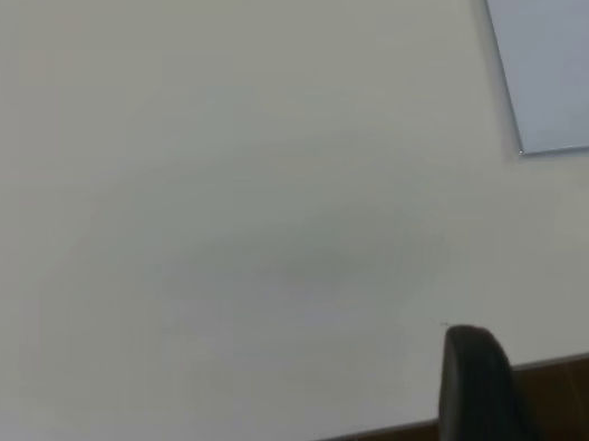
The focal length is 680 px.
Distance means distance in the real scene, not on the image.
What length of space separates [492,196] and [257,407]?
233mm

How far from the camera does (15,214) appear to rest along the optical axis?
54.6 centimetres

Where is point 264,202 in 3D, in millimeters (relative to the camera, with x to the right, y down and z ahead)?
(-23, -14, 531)

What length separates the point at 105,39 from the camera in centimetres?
61.3

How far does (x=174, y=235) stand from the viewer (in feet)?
1.72

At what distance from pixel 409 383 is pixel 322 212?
0.471 feet

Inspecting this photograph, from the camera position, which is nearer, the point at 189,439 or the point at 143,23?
the point at 189,439

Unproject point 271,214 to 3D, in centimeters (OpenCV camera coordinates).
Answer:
(-1.8, -0.5, 52.6)

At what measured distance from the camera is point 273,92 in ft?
1.88

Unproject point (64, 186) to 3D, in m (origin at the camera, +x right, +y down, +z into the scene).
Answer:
(-0.183, -0.027, 0.552)

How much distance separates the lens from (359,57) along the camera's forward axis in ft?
1.91

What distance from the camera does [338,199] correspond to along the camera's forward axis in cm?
52.6

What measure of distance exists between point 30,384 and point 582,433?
1094 mm

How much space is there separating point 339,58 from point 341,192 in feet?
0.42

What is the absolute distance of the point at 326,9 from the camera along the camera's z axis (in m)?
0.61

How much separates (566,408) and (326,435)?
98.1 centimetres

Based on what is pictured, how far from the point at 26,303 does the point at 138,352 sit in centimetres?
9.6

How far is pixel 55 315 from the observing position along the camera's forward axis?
0.51 m

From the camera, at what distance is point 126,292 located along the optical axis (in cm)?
50.9
